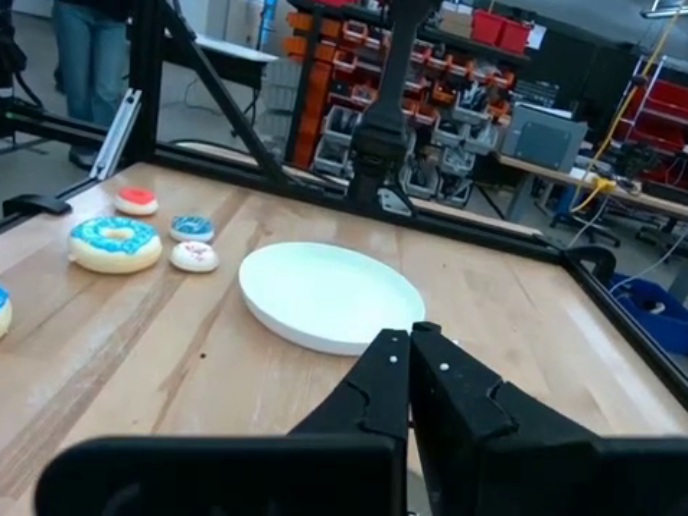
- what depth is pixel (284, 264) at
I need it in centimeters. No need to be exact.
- 52 centimeters.
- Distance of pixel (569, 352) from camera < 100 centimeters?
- Yes.
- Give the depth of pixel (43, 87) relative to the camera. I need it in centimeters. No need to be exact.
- 321 centimeters.
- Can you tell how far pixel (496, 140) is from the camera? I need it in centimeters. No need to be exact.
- 226 centimeters.
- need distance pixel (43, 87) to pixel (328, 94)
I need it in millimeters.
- 2094 millimeters.
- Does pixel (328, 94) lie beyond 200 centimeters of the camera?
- Yes.
